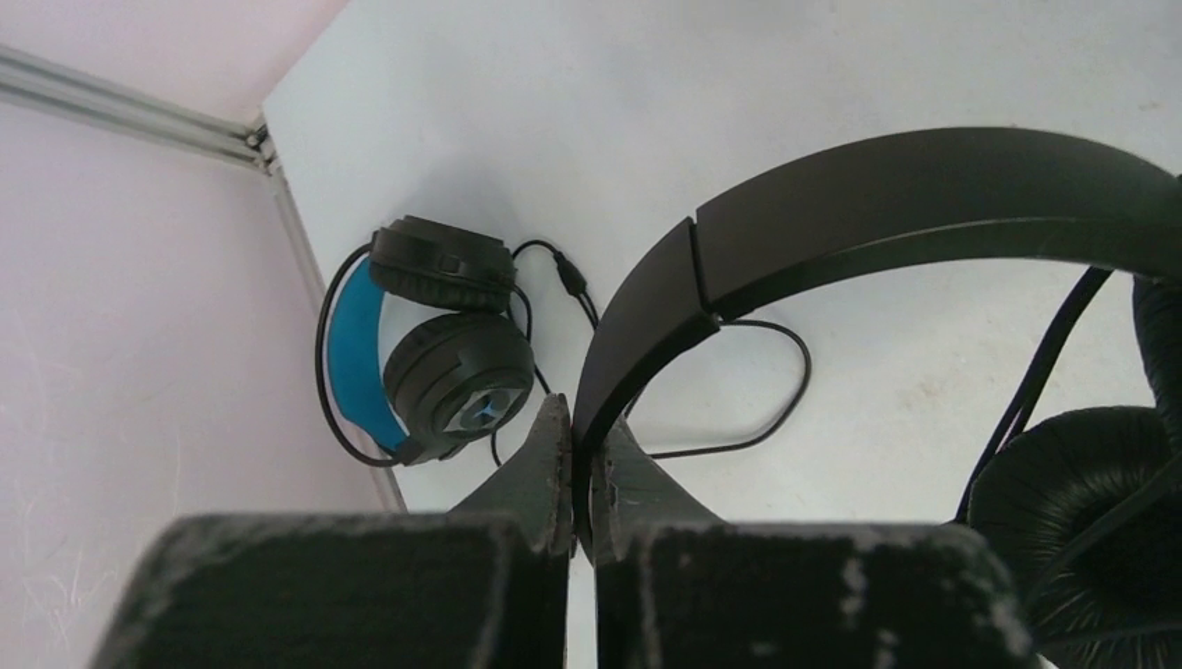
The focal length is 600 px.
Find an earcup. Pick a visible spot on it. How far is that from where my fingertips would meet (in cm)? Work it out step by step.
Where the fingertips would meet: pixel (585, 407), depth ≈ 14.9 cm
Earcup: pixel (436, 291), depth ≈ 38.5 cm
Forward = object depth − fingertip depth = 38.5 − 14.9 = 23.6 cm
Right of the fingertips ≈ -9.9 cm
Down from the fingertips ≈ -4.6 cm
Straight-line distance = √(forward² + right² + down²) = √(23.6² + (-9.9)² + (-4.6)²) = 26.0 cm
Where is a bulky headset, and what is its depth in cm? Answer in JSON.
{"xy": [913, 198], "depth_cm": 8.1}
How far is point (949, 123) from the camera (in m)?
0.33
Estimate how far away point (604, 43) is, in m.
0.43
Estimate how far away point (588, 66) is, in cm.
43.7
